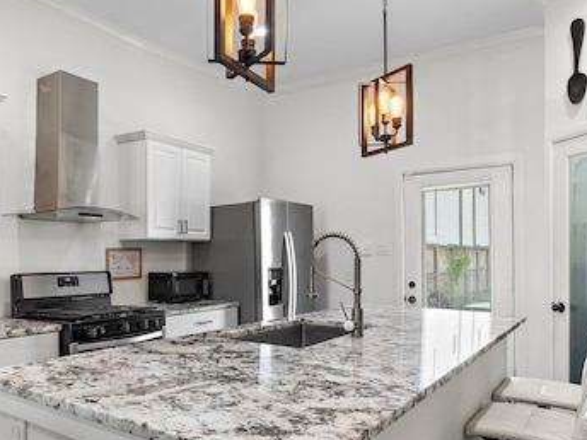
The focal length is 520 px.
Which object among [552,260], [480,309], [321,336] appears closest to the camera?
[321,336]

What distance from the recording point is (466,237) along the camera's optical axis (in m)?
4.65

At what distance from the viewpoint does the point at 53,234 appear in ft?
11.4

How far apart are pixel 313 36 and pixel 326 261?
210 centimetres

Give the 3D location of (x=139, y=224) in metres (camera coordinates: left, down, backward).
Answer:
(1.19, 0.04, -3.90)

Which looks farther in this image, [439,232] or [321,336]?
[439,232]

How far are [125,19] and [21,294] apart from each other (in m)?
2.17

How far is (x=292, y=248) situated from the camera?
4.59m

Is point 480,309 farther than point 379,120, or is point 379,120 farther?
point 480,309

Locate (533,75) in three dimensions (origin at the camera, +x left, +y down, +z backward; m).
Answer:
(-1.87, -1.12, -4.45)

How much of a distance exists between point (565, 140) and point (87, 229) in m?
3.37

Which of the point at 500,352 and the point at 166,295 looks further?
the point at 166,295

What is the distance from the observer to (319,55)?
15.8 ft

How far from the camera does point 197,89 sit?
193 inches

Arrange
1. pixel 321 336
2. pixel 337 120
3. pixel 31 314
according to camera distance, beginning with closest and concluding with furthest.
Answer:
pixel 321 336
pixel 31 314
pixel 337 120

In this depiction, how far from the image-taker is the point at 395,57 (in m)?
4.92

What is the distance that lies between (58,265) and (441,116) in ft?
11.2

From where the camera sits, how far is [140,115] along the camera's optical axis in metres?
4.28

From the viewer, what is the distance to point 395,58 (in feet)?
16.2

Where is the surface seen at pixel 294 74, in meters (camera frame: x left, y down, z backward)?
(0.01, -1.41, -5.28)

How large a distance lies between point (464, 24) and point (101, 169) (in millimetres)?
3010

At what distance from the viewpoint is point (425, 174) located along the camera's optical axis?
15.9 ft

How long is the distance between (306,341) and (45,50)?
2.68m
